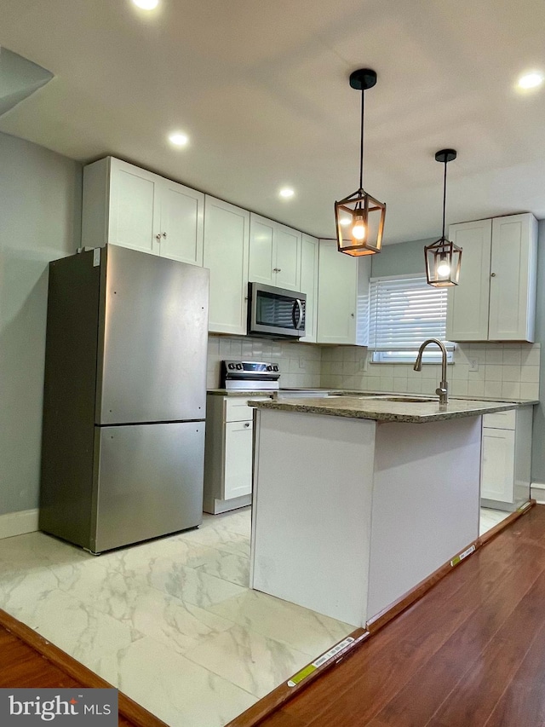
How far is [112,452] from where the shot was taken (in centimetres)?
283

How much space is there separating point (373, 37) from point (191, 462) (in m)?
2.45

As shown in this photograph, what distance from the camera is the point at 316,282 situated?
5.04 metres

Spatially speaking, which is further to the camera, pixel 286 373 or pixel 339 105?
pixel 286 373

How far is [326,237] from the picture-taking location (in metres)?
5.06

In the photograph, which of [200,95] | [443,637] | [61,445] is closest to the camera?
[443,637]

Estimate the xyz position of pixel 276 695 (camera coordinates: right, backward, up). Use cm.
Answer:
(1, -159, -102)

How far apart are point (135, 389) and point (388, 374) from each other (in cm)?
295

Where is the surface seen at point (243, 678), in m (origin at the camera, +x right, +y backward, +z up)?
(-0.10, -1.68, -1.03)

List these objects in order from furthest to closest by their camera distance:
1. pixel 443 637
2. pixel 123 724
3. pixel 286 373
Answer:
pixel 286 373, pixel 443 637, pixel 123 724

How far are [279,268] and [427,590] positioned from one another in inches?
116

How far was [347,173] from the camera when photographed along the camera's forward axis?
3482mm

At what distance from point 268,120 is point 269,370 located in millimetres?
2353

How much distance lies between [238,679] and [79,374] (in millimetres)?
1867

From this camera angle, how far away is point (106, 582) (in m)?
2.43

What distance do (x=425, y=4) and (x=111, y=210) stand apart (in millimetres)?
2062

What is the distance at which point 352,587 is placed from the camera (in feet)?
6.77

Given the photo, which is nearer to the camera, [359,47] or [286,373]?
[359,47]

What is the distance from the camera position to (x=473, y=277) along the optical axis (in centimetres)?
436

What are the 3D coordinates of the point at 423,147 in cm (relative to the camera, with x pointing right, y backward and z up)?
(89, -305, 128)

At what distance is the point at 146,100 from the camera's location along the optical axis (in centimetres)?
260

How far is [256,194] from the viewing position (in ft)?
12.8

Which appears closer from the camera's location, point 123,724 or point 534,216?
point 123,724
